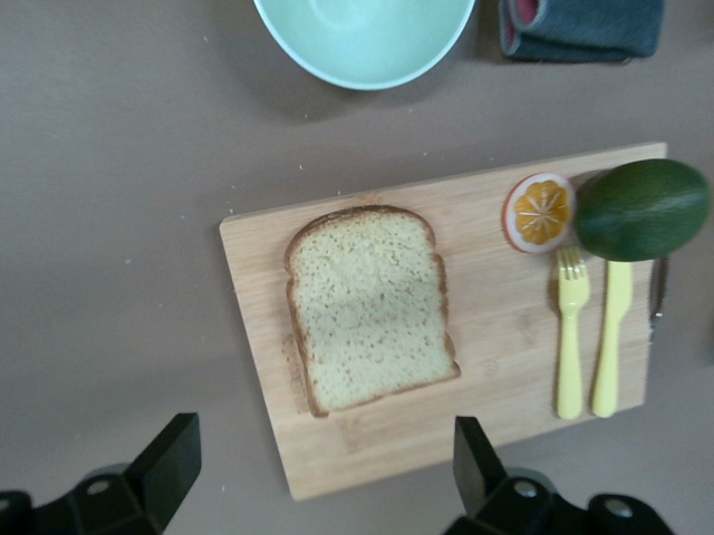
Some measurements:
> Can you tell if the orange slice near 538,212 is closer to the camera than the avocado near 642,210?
no
